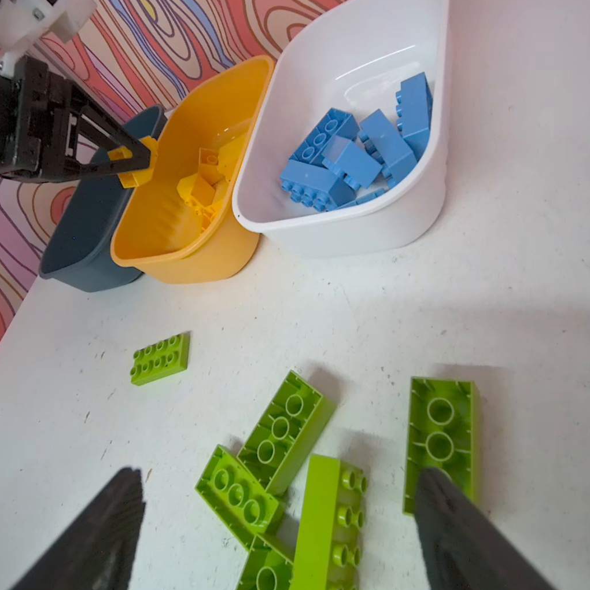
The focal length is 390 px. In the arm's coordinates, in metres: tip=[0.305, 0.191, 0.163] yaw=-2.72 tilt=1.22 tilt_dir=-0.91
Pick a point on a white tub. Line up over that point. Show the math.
White tub: pixel (373, 41)
Where the gripper would land: (433, 545)
Gap right in the picture ≈ 0.055 m, after correcting for the viewing angle (in raw pixels, the point is left of the landing spot)
Gap up in the picture ≈ 0.387 m
Picture right, in the arm's axes = (cos(yaw), sin(yaw)) = (cos(-2.72), sin(-2.72)) = (-0.912, -0.409)
Picture up, in the arm's axes = (-sin(yaw), cos(yaw)) = (0.409, -0.912)
Move = gap right · picture right + gap up · picture up = 0.055 · (-0.912, -0.409) + 0.387 · (0.409, -0.912) = (0.108, -0.375) m
Target = tip + move = (0.305, 0.191) + (0.108, -0.375) = (0.413, -0.184) m
Length of the move = √(0.108² + (-0.375)²) = 0.390 m
Lined up to begin with (within 0.02 m)? 0.390 ≥ 0.02, so no
